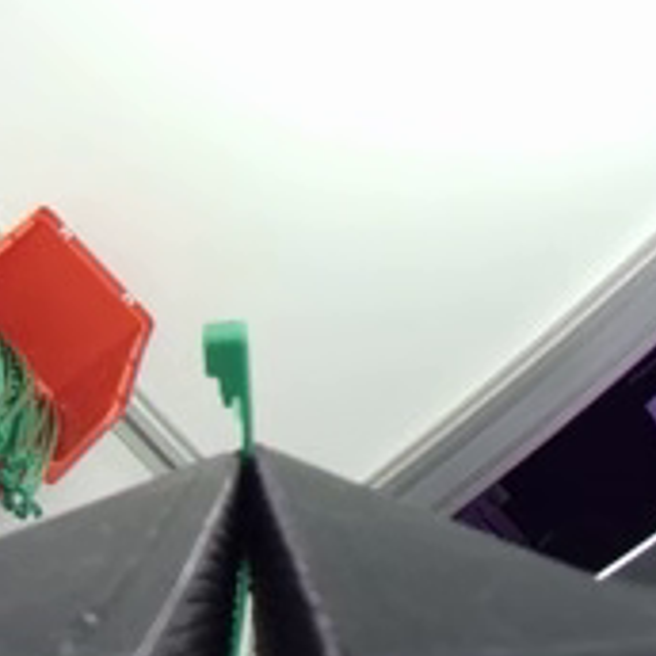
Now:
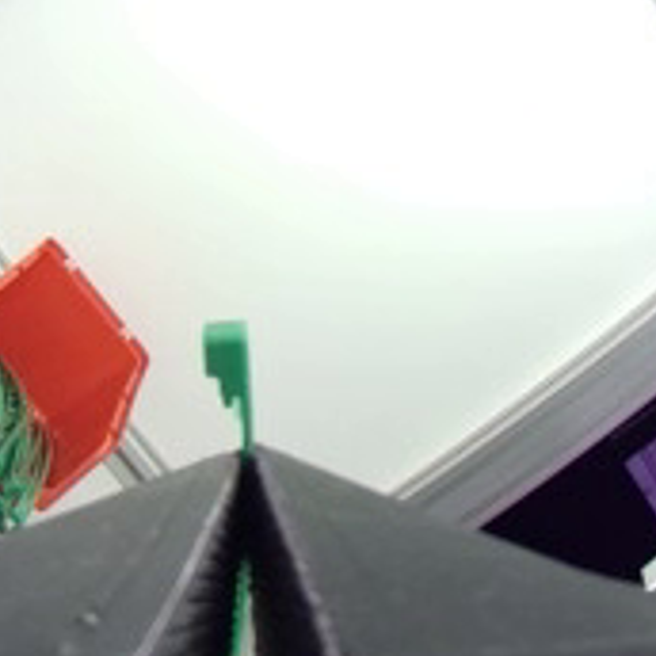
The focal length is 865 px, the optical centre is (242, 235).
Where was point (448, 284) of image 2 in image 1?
[454, 226]
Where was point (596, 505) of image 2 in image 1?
[619, 446]
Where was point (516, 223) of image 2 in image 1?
[520, 159]
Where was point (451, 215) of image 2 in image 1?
[453, 156]
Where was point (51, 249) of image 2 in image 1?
[45, 217]
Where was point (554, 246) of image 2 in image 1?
[561, 180]
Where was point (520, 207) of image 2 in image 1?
[523, 143]
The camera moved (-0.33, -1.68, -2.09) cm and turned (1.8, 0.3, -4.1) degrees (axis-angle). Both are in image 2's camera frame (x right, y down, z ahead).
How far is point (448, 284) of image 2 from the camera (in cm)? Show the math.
In image 1: (454, 226)
Lens distortion: small
Without the rotation = (454, 226) rotated by (-1.8, -0.3, 4.1) degrees = (448, 268)
Shift in y = 268 − 284 = -16 px
Pixels from centre = 268 − 235 = 33 px
Depth = (focal length × move down − pixels from centre × move ahead) ÷ shift = (865 × (-1.68) − 33 × (-2.09)) ÷ (-16) = (-1453.2 − (-68.97)) ÷ (-16) = -1384.23 ÷ (-16) = 86.5 cm
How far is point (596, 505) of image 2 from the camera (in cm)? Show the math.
In image 1: (619, 446)
Lens distortion: too large to triangulate
Depth by eye ≈ 204.7 cm
